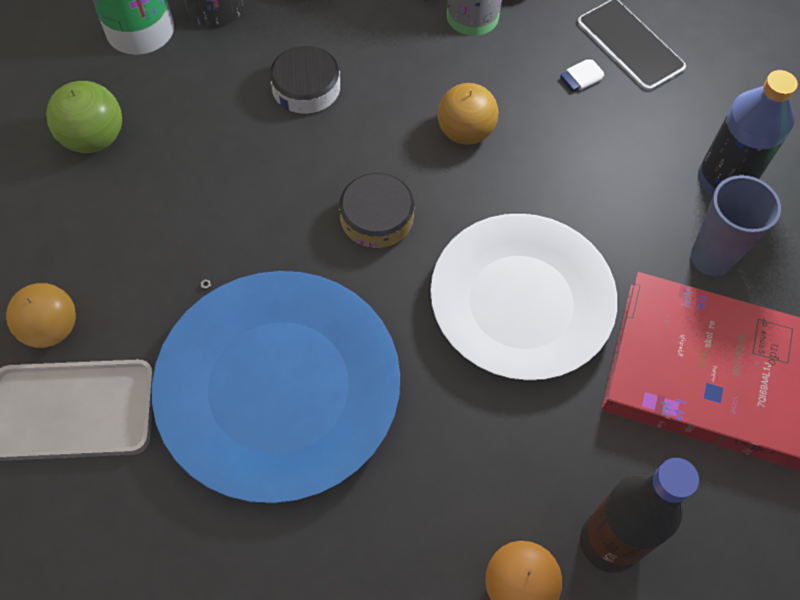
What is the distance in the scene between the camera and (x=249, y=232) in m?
1.033

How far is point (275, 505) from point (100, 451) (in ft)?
0.608

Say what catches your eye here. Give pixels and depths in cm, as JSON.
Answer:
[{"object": "plug", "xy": [582, 75], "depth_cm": 112.8}, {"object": "can", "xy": [305, 79], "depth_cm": 109.0}]

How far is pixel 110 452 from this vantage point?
90.3cm

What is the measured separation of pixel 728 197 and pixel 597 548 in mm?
405

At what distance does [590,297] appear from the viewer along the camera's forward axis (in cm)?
98.8

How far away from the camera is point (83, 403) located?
0.934 m

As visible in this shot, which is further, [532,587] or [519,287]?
[519,287]

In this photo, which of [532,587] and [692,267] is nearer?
[532,587]

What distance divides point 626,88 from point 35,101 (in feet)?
2.431

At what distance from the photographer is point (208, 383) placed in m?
0.944

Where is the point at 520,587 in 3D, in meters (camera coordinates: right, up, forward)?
(0.107, -0.256, 0.798)

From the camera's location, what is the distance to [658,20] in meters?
1.187

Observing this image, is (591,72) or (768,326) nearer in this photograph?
(768,326)

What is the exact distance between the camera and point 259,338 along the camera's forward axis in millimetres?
969

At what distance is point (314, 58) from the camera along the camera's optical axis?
1.105 metres

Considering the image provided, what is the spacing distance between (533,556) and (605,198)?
448 mm

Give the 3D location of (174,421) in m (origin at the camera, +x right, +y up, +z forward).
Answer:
(-0.230, -0.124, 0.912)
